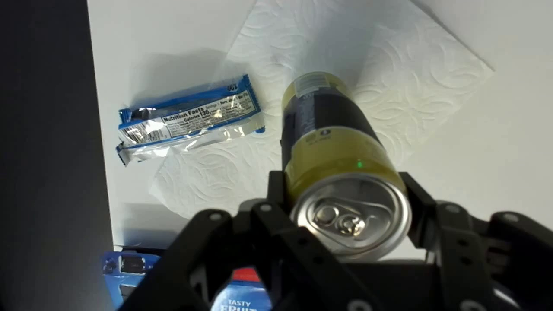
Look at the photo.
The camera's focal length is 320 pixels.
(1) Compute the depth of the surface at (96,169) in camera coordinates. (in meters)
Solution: The depth at the surface at (96,169) is 0.329 m.
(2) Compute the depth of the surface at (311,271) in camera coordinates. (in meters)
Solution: The depth at the surface at (311,271) is 0.082 m.
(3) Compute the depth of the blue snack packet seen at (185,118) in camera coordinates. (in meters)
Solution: The depth at the blue snack packet seen at (185,118) is 0.255 m.
